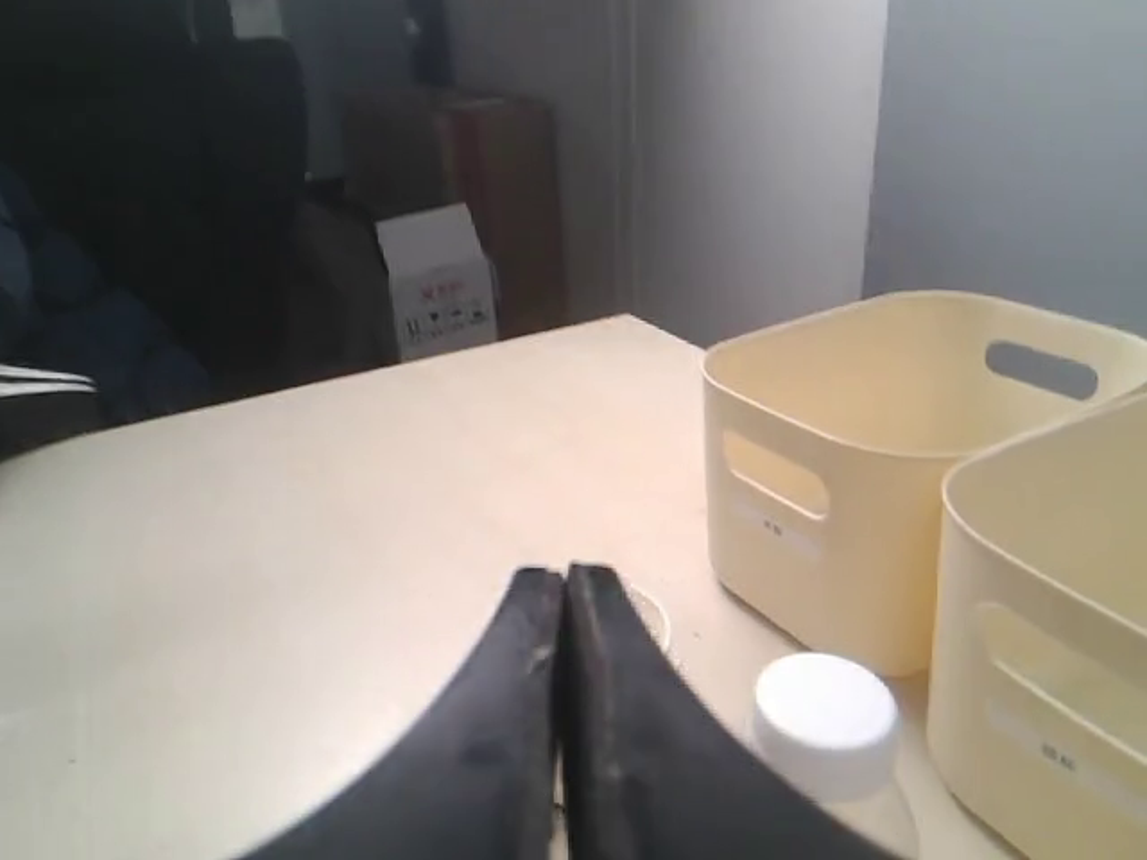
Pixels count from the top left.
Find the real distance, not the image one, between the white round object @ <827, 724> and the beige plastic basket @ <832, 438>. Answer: About 7.9 in.
